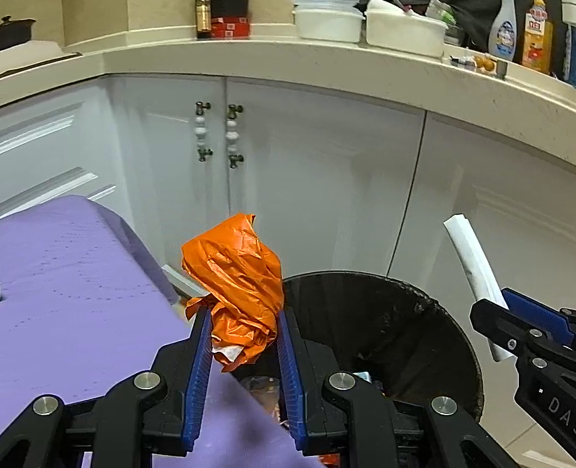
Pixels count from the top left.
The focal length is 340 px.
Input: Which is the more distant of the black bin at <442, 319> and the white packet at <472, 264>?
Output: The black bin.
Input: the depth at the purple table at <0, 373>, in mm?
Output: 162 mm.
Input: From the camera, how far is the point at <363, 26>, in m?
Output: 0.744 m.
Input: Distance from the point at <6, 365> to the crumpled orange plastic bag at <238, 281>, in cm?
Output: 20.6 cm.
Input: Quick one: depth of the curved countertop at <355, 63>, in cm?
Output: 38.6 cm.
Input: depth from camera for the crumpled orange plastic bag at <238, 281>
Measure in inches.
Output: 4.9 in.
